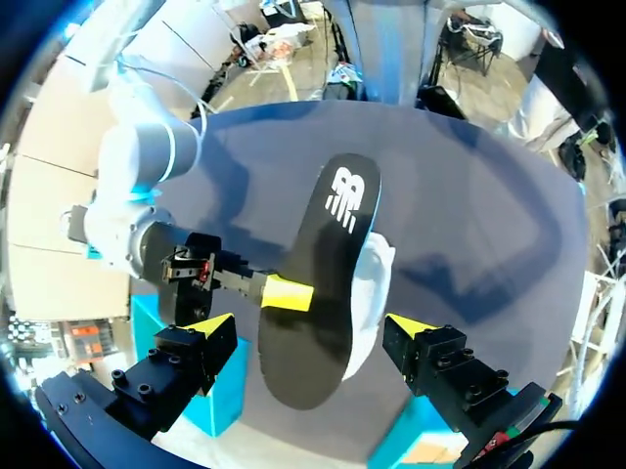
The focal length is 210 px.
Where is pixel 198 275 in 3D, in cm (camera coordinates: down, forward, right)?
(3.1, 15.7, -9.7)

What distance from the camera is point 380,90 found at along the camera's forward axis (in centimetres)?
64.7

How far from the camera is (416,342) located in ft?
0.21

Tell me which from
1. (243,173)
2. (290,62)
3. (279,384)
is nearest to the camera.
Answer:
(279,384)

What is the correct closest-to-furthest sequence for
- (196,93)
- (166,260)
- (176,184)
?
(166,260) < (176,184) < (196,93)

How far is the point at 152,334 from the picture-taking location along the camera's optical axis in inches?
19.42

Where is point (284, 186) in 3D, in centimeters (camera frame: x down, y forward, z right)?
(-12.2, 46.0, -6.2)

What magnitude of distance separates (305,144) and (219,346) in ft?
1.53

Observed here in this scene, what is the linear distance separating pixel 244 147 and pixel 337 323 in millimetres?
522

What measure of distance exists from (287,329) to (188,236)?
0.12 meters

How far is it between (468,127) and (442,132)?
87 millimetres

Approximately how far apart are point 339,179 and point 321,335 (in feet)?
0.46

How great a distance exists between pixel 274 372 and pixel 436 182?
434 mm

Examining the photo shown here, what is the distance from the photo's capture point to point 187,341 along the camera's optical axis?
6.3 centimetres

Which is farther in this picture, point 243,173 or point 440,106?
point 440,106

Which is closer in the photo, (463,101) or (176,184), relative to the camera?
(176,184)

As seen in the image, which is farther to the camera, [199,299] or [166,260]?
[199,299]

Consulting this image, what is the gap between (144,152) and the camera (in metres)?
0.18

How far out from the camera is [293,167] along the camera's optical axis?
1.504 ft

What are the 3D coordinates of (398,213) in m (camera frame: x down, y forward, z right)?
(-0.052, 0.382, 0.173)

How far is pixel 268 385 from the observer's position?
0.17m

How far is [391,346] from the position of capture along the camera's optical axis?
86 millimetres

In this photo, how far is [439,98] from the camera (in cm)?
73.1
